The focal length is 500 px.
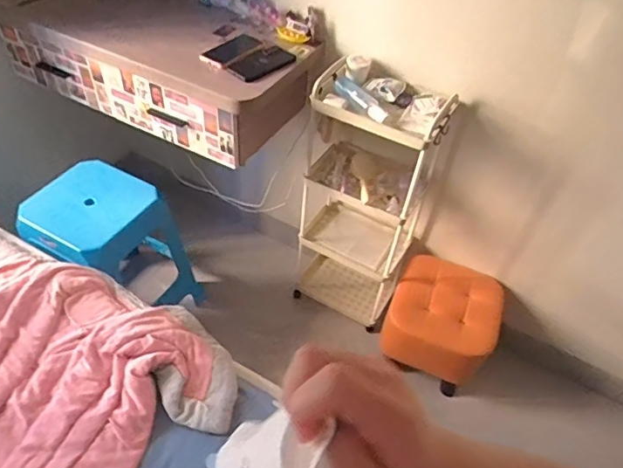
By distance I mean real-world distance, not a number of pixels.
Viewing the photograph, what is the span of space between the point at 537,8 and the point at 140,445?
1140 mm

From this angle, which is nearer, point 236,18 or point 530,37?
point 530,37

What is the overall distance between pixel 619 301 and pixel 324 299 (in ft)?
2.640

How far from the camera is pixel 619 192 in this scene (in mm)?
1126

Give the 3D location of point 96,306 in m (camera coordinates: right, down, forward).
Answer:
(-0.424, 0.145, 0.953)

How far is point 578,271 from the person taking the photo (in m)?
1.290

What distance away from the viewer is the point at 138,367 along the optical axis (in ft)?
2.741

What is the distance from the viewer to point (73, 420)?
2.579ft

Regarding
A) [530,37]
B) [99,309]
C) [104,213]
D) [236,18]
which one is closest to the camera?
[99,309]

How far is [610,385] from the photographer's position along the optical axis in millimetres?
1433

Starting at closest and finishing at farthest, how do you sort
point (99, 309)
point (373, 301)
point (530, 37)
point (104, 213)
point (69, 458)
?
point (69, 458) → point (99, 309) → point (530, 37) → point (104, 213) → point (373, 301)

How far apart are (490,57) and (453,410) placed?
3.197ft

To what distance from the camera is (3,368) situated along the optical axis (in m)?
0.830

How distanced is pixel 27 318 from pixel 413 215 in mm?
997

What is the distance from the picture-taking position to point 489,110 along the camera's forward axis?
49.61 inches

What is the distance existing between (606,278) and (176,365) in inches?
41.60

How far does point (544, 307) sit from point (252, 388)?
90.6cm

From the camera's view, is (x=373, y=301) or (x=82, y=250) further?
(x=373, y=301)

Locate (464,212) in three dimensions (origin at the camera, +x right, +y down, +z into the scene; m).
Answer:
(0.410, -0.053, 1.371)

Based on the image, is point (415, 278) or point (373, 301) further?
point (373, 301)

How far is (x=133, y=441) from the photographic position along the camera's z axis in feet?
2.536

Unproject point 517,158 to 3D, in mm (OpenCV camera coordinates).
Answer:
(482, -172, 1213)

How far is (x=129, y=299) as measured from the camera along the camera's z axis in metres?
1.041
